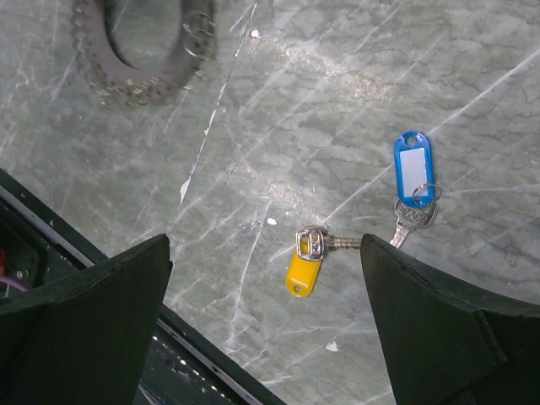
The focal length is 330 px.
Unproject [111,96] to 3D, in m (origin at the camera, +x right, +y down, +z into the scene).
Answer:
(-0.157, -0.100, 0.315)

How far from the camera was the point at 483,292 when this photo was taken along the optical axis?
0.082 metres

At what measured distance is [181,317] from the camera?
1.029 ft

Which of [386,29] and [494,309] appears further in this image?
[386,29]

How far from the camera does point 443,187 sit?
20.8 cm

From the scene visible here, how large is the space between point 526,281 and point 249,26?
25.3cm

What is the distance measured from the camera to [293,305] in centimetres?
26.3

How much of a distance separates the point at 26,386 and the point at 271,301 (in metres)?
0.213

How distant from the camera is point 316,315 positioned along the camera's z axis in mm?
256

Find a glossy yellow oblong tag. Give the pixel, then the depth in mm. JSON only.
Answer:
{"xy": [304, 268], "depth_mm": 251}

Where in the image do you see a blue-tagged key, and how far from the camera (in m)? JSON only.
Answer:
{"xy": [413, 173], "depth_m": 0.210}

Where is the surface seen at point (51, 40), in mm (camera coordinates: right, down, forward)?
(-233, -166, 341)

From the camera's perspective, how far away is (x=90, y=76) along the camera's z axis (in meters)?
0.324

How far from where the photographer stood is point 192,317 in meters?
0.308

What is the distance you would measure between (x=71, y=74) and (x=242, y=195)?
230 mm

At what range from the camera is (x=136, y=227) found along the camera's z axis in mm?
324

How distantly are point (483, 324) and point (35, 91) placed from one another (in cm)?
45.2

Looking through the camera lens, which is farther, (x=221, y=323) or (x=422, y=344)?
(x=221, y=323)

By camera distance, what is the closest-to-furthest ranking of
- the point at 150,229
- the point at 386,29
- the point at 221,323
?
the point at 386,29 → the point at 221,323 → the point at 150,229
